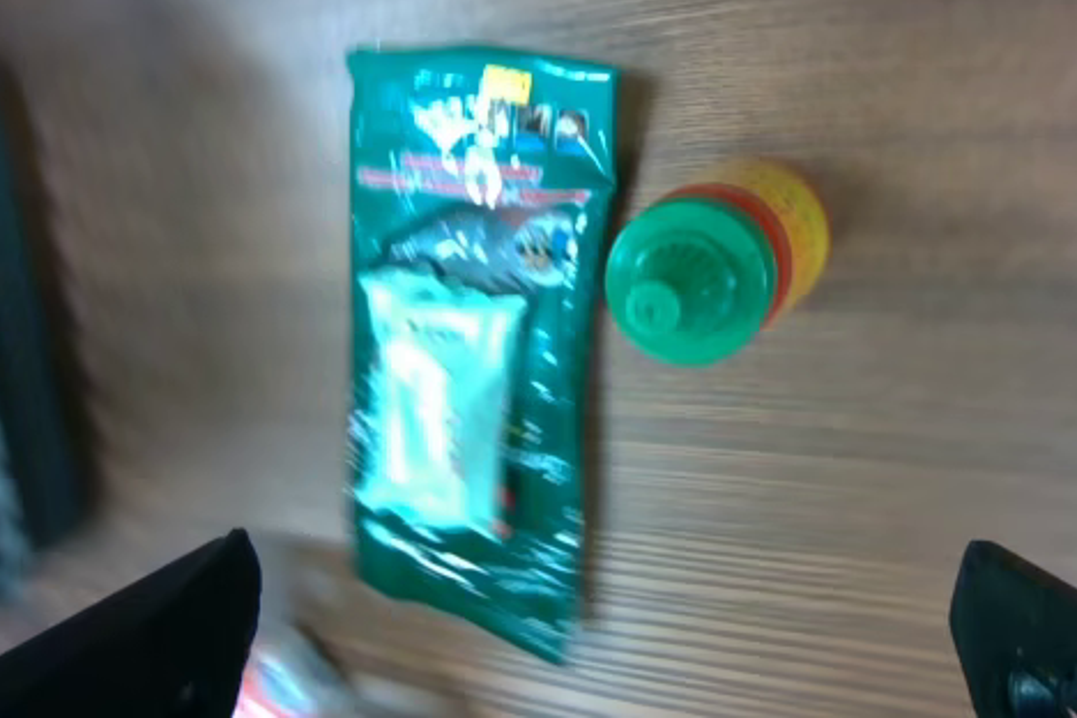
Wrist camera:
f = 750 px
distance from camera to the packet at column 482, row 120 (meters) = 0.329
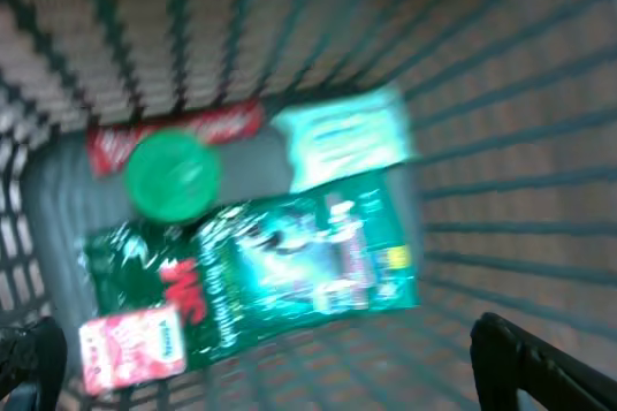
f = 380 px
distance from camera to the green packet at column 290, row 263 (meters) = 0.345
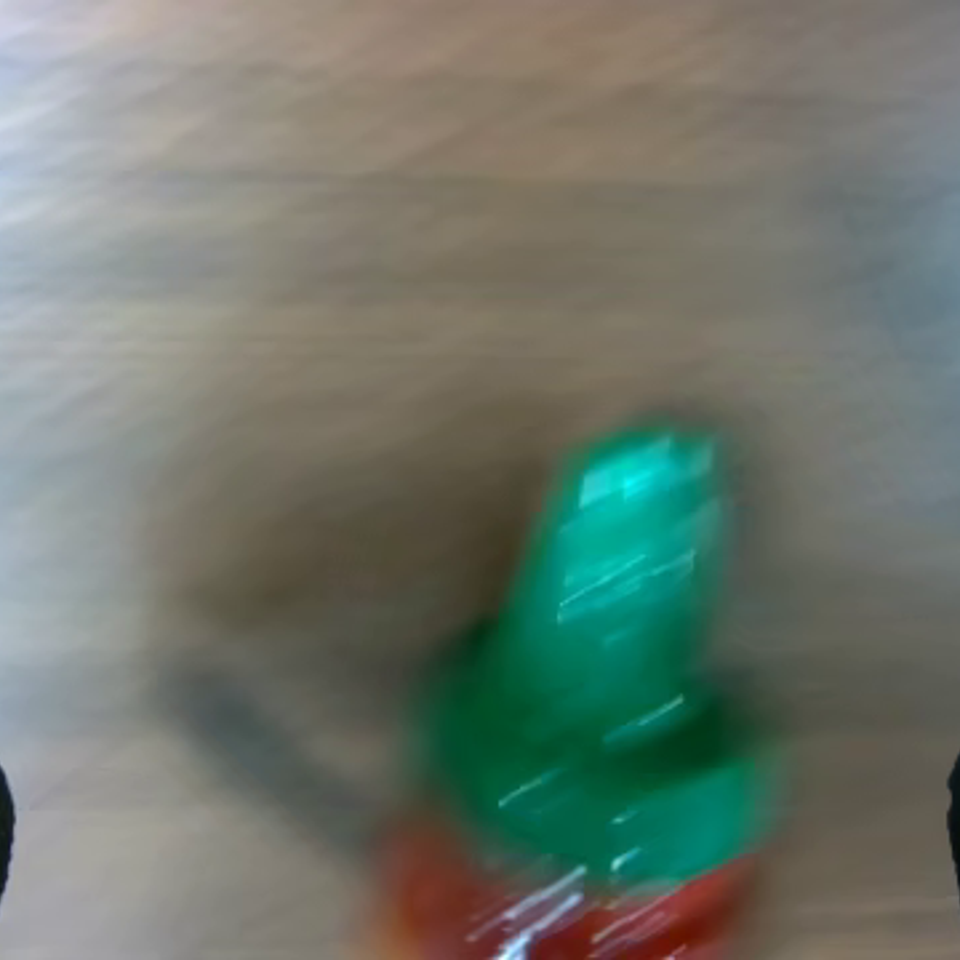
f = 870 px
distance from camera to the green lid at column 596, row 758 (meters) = 0.109
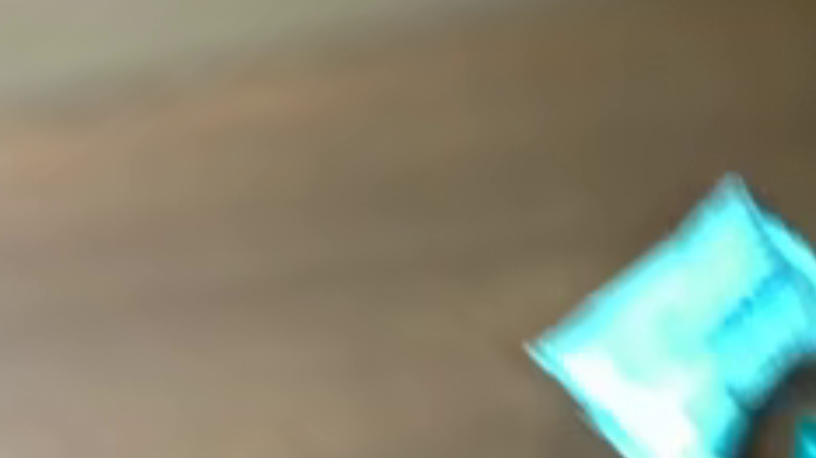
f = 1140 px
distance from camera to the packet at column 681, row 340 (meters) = 0.458
